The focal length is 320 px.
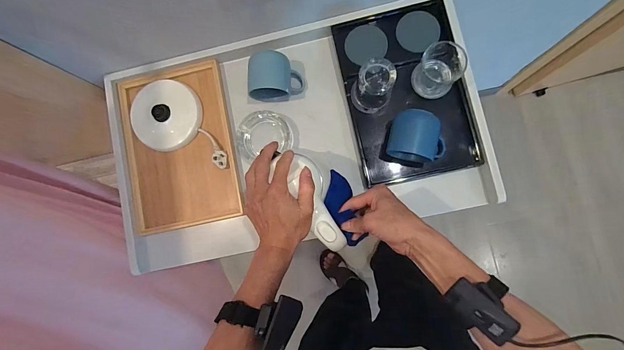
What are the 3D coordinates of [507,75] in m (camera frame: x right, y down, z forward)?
(0.823, -0.418, 1.328)

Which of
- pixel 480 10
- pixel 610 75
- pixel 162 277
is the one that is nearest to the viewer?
pixel 162 277

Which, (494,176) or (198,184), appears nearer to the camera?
(494,176)

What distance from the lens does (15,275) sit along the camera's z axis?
604mm

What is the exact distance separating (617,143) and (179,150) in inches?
72.60

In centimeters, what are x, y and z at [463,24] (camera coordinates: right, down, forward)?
(62.6, -62.4, 130.5)

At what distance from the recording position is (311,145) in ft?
2.144

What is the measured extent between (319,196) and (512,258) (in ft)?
4.516

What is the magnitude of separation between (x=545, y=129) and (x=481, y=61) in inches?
18.56

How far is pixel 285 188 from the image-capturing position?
431 mm

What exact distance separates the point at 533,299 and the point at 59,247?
1.781 metres

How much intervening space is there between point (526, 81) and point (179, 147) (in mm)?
1443

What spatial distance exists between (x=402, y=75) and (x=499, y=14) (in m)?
0.844

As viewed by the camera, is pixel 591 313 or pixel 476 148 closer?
pixel 476 148

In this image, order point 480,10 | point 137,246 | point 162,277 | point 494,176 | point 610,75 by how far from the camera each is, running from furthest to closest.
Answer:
point 610,75 > point 480,10 > point 162,277 > point 137,246 > point 494,176

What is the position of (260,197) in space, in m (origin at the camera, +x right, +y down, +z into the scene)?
(-0.071, 0.030, 0.434)

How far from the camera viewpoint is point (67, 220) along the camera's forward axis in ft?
2.268

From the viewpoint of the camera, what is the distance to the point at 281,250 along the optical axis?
0.426 m

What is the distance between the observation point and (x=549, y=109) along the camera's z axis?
147.0cm

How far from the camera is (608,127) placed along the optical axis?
143.8cm

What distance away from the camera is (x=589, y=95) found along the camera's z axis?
1.430 m

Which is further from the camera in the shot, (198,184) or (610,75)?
(610,75)

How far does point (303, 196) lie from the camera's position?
43.0 cm
